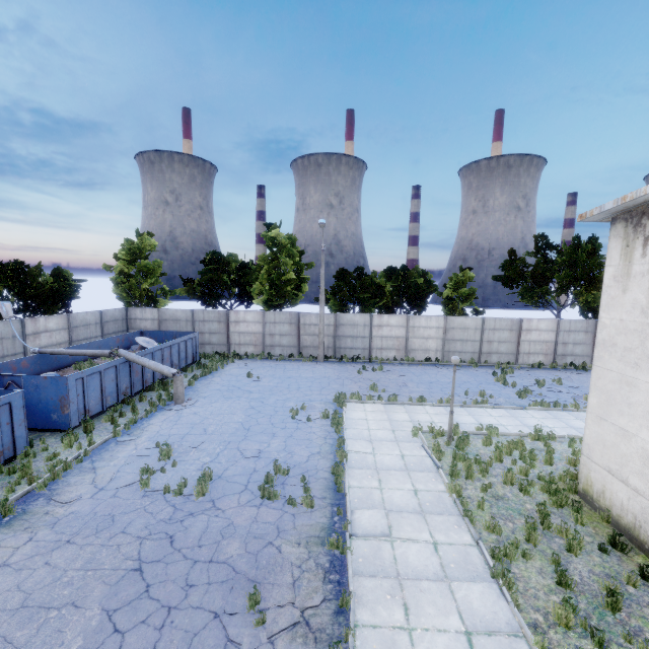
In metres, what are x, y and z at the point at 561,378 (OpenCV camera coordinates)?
(15.10, 3.46, 20.69)

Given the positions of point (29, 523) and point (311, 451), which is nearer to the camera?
point (29, 523)

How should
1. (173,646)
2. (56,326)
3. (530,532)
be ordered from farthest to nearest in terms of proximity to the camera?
1. (56,326)
2. (530,532)
3. (173,646)

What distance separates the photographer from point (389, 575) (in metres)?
6.82

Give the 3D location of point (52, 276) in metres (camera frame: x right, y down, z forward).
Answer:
(-19.93, -3.53, 23.75)

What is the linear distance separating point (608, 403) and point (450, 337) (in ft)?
57.0

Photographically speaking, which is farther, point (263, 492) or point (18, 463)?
point (18, 463)

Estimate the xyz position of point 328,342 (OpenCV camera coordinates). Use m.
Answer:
(0.29, 1.44, 26.28)

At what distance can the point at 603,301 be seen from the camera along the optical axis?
29.1ft

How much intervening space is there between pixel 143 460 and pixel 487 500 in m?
10.8

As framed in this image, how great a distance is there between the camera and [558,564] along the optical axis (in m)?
7.15

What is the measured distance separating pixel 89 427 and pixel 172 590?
9.00 metres

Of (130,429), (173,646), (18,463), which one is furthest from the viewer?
(130,429)

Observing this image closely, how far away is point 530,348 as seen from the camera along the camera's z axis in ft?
84.2

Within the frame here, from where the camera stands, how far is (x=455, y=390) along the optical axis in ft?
62.4

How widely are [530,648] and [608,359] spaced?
22.6 feet

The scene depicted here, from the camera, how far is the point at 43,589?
6336 millimetres

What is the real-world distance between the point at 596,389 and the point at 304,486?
8.62m

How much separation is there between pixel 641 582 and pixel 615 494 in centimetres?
204

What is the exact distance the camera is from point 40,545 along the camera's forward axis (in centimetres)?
739

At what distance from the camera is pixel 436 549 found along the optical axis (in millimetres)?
7535

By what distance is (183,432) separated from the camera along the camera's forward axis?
13023mm

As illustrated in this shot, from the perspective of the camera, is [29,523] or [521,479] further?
[521,479]
